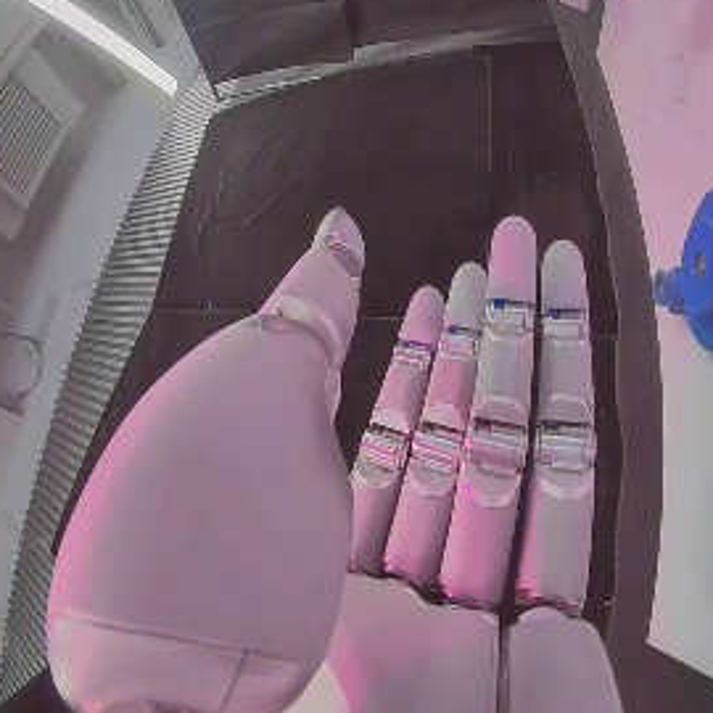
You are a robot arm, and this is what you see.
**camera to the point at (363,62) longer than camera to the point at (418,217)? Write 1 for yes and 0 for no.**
1

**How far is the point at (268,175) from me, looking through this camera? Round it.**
about 108 cm

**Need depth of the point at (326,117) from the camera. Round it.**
about 106 cm

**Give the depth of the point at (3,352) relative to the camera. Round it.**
about 126 cm

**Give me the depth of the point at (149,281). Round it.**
about 124 cm

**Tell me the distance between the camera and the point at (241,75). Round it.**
about 119 cm

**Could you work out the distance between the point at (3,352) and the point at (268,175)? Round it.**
about 157 cm

